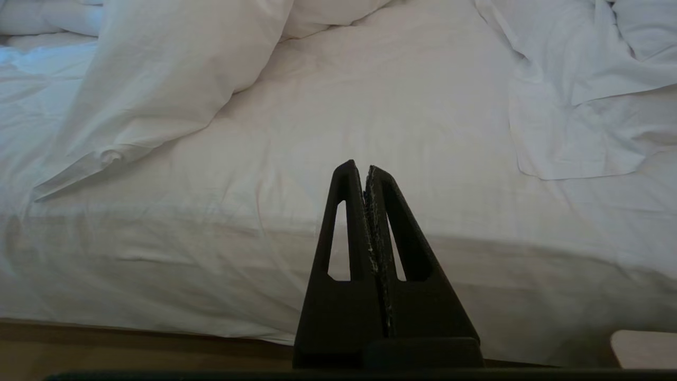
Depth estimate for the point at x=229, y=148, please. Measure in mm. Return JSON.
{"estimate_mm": 420}
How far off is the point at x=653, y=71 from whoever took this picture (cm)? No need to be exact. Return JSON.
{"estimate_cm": 35}
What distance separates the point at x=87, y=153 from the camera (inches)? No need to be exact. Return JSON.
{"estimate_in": 15}
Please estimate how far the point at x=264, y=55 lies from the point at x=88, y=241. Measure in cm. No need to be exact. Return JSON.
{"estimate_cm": 33}
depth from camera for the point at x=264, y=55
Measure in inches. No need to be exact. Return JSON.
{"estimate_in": 20}
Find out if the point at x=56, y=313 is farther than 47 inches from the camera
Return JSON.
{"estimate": false}
